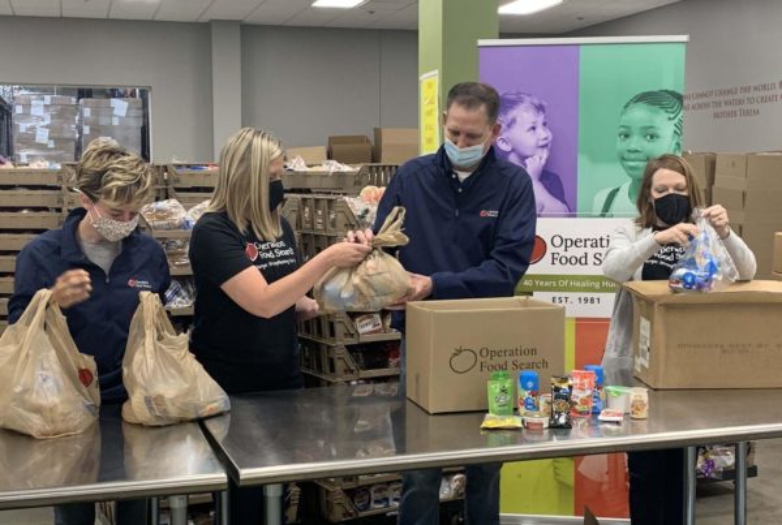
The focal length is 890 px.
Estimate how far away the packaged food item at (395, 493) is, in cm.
394.1
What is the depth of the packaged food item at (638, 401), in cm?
224.6
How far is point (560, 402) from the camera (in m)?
2.174
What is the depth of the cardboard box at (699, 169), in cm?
677.0
